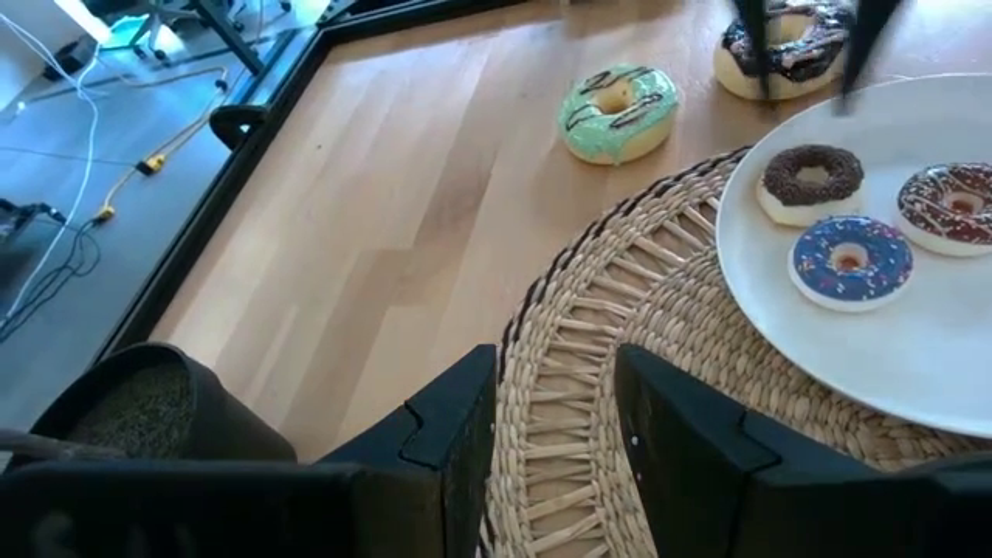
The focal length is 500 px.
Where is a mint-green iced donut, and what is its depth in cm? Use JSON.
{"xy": [619, 113], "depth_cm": 34.2}
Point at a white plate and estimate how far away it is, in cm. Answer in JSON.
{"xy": [915, 349], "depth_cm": 22.0}
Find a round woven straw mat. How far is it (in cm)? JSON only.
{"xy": [682, 318], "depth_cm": 27.2}
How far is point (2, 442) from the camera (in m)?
0.209
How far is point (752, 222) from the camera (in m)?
0.275
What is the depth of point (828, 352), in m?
0.228
